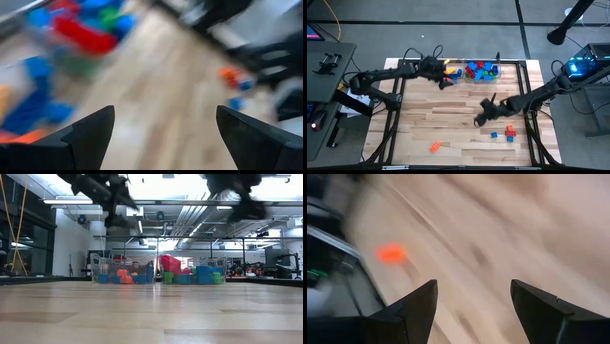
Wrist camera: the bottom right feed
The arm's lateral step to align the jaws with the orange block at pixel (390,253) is 19.1 centimeters left.
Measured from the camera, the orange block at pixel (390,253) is 39.0 centimeters away.
